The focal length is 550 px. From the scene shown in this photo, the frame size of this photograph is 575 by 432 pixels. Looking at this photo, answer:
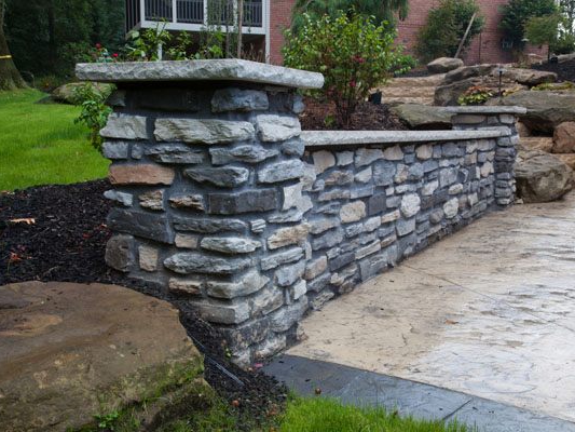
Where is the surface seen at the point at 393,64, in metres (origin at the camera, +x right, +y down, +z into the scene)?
(1.48, -2.12, 7.75)

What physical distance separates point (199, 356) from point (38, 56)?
2806 centimetres

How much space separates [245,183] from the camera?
2896 millimetres

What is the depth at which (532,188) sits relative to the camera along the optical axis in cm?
843

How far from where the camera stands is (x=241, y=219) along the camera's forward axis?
2896 mm

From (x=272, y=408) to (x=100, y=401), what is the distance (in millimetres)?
874

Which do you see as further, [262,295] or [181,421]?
[262,295]

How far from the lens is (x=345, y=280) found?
174 inches

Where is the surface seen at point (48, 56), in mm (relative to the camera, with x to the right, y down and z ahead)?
(-11640, -7733, 26919)

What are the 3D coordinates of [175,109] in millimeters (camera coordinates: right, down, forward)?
(-593, -562, 2930)

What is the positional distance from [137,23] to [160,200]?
1634 cm

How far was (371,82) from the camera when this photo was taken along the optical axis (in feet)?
23.8

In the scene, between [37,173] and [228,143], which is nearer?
[228,143]

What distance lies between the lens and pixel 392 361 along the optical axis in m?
3.13

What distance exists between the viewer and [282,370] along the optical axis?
300 centimetres

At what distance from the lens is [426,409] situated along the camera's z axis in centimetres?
255

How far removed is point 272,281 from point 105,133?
126cm

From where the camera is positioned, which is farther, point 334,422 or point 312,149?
point 312,149

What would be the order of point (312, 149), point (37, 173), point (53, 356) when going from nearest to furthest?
1. point (53, 356)
2. point (312, 149)
3. point (37, 173)

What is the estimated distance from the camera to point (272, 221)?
10.1ft

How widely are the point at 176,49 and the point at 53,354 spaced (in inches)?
163

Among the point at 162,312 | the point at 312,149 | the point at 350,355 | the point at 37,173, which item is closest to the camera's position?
the point at 162,312

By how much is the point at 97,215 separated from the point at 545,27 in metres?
19.1
